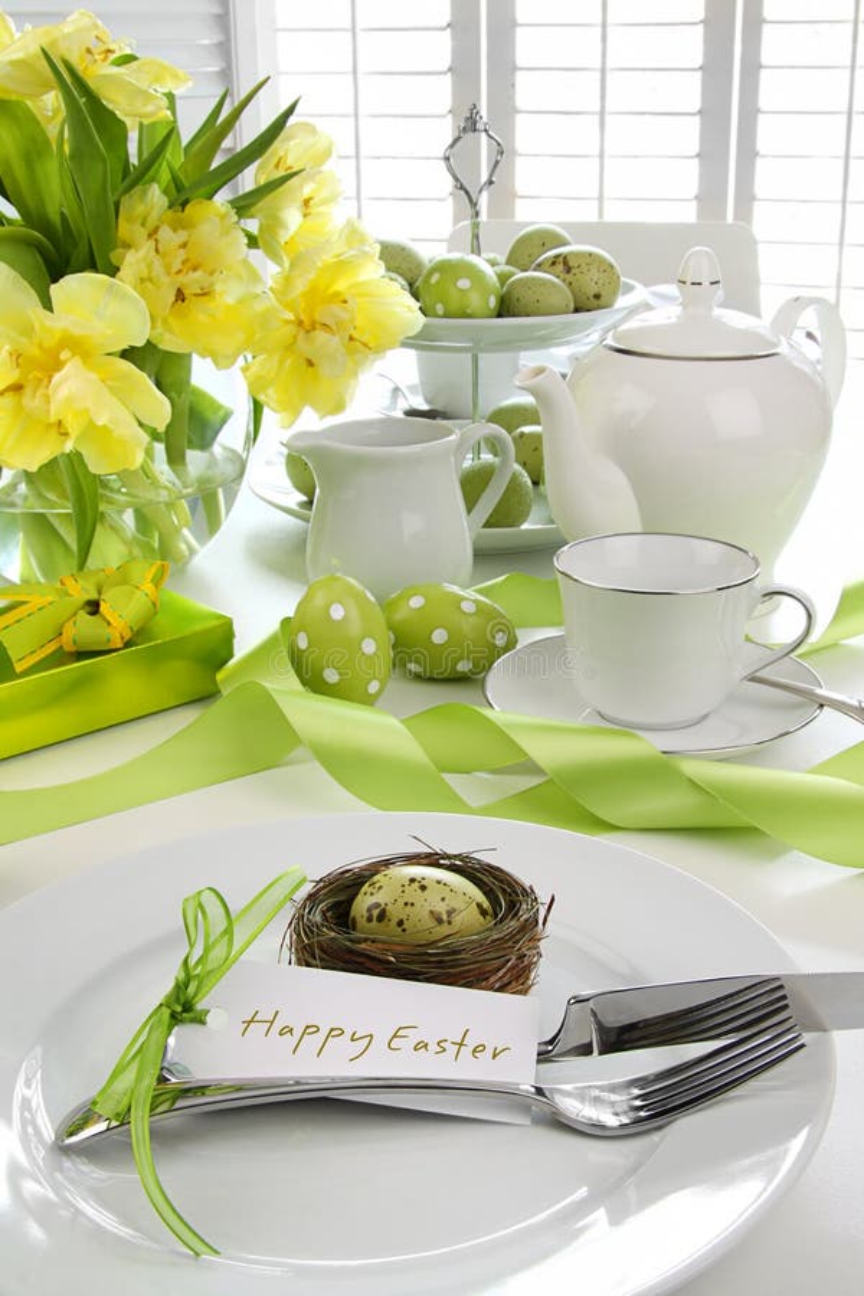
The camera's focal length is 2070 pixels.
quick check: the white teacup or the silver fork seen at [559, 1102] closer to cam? Of the white teacup and the silver fork seen at [559, 1102], the lower depth value goes to the silver fork.
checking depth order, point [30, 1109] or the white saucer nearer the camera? Out of point [30, 1109] and the white saucer, closest to the camera is point [30, 1109].
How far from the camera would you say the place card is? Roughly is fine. The distance from the camera to the place card is 593 millimetres.
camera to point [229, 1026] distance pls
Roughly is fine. Point [229, 1026] has a depth from the camera of 595 millimetres.
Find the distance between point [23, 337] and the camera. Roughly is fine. In camera coordinates, point [23, 337] has a depth of 830 millimetres.
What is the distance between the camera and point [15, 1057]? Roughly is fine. The photo places point [15, 1057] at a depth of 600 millimetres.
